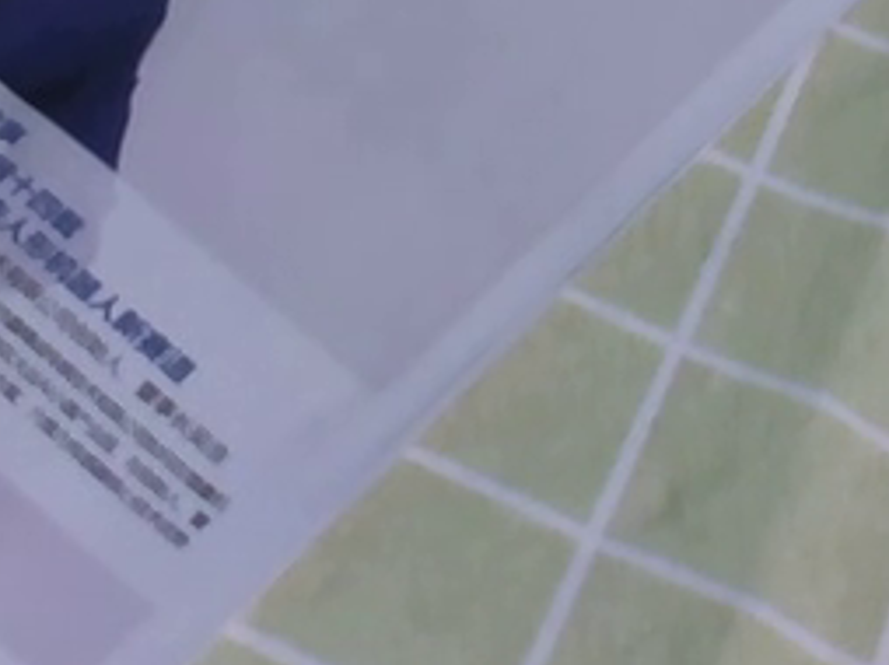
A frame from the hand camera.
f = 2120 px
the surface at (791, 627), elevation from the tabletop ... 0.0 cm
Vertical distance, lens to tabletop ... 29.8 cm
